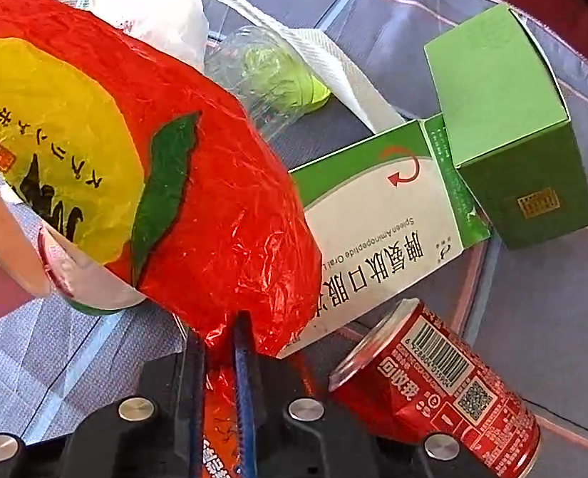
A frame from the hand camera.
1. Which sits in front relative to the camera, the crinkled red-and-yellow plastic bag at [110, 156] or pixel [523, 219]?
crinkled red-and-yellow plastic bag at [110, 156]
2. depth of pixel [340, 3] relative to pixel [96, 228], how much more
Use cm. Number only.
25.5
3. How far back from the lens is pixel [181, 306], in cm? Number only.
10.8
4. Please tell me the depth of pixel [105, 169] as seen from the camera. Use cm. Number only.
9.3
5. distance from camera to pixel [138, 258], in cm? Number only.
10.1
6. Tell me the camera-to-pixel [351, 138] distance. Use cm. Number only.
27.6
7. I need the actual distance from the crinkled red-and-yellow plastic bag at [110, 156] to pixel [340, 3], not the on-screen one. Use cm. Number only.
33.1
